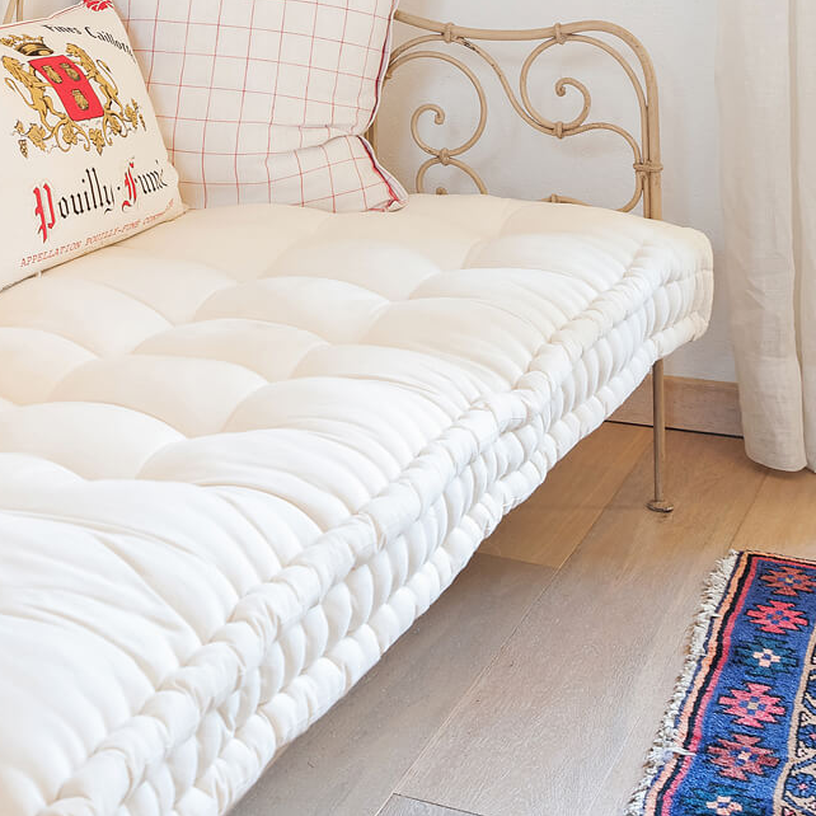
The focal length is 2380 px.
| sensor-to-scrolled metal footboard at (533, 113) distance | 3.79 m |
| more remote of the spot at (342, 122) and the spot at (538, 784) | the spot at (342, 122) |
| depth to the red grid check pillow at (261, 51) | 3.44 m |
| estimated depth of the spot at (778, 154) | 3.47 m |
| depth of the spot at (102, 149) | 3.19 m |
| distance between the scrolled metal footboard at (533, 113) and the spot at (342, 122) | 0.48 m |
